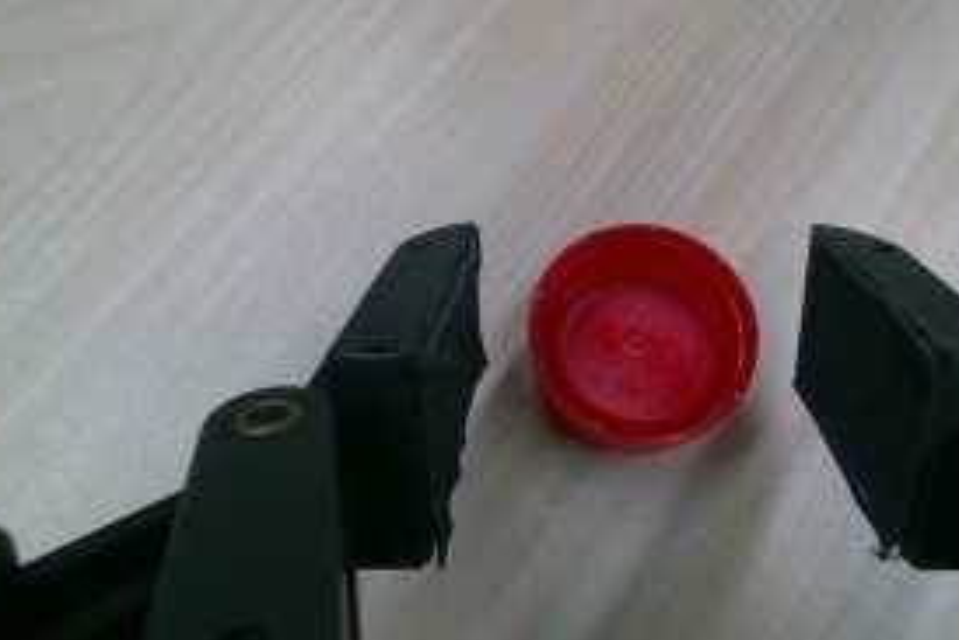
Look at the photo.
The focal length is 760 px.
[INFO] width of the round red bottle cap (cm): 3.4
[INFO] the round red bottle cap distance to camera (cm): 12.0
